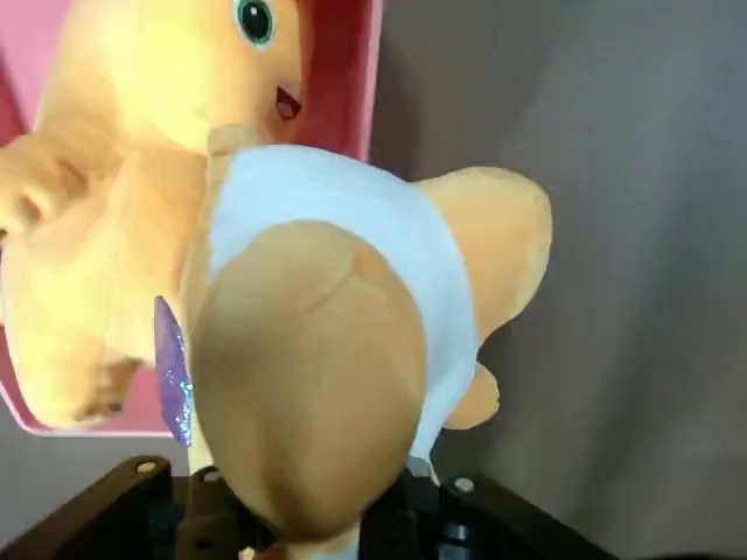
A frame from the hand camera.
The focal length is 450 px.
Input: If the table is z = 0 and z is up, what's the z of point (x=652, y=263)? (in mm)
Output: It's 0 mm up.
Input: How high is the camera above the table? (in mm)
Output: The camera is at 320 mm.
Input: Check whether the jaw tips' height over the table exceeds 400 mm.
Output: no
